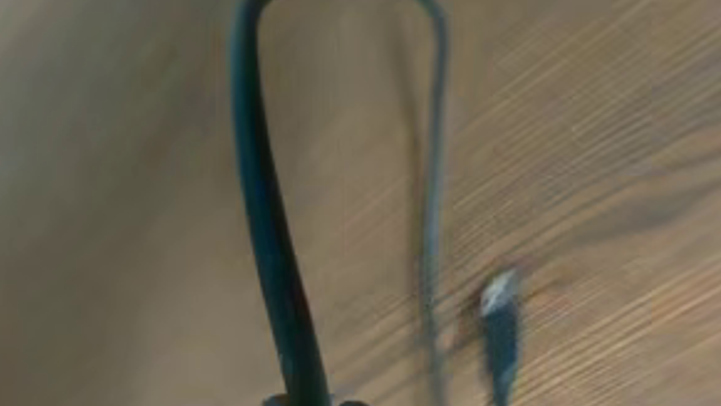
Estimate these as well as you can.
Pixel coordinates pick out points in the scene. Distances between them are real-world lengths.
distance the spot at pixel (677, 102) and the spot at pixel (640, 228) Around 4.5 centimetres.
camera distance: the spot at pixel (28, 370) less than the spot at pixel (343, 112)? No.
How far does the camera sit from the spot at pixel (593, 276)? Around 29.4 centimetres.
What depth does the camera see the spot at pixel (640, 228) at? Around 28.5 centimetres.
Compute the depth of the spot at pixel (558, 125) in camera coordinates. Around 29.7 centimetres.
The spot at pixel (677, 102) is how far from the camera? Around 27.8 centimetres.
Quick one: depth of the spot at pixel (447, 174)? Around 31.8 centimetres.
